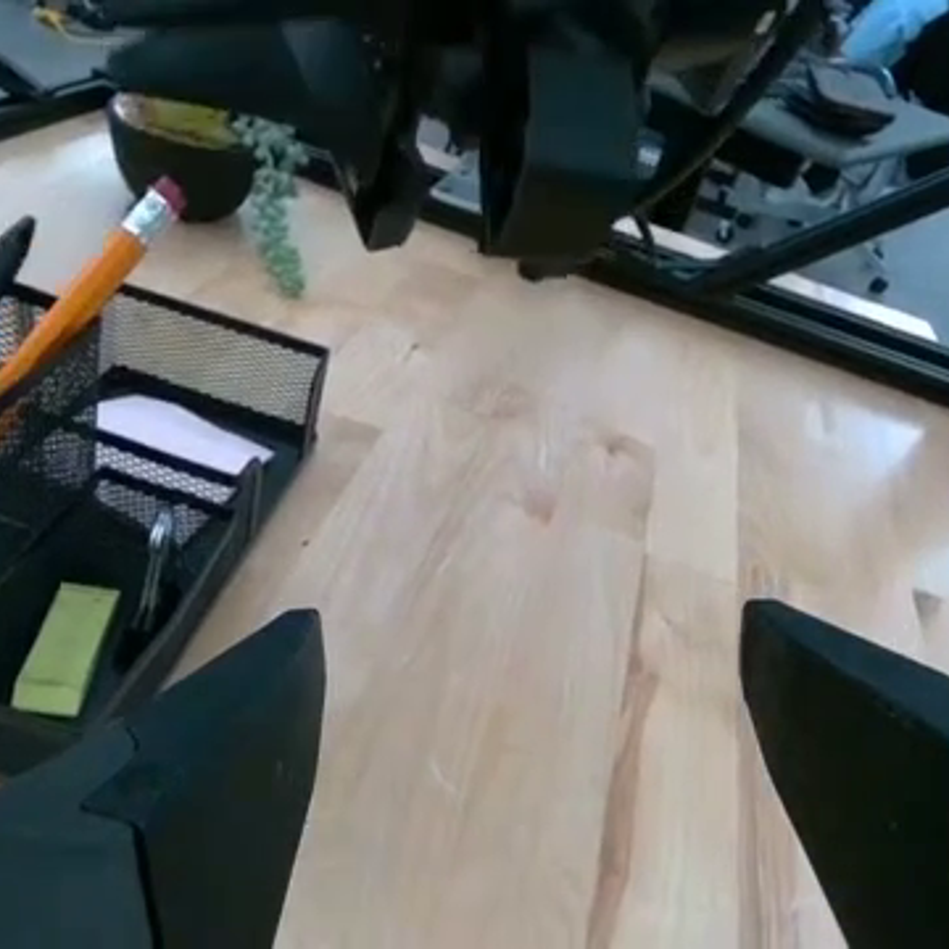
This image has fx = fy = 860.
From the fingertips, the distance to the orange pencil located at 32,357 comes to 195 mm.
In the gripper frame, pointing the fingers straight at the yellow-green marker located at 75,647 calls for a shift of 131 mm to the left and 89 mm down.
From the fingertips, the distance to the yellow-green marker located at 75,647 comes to 215 mm.
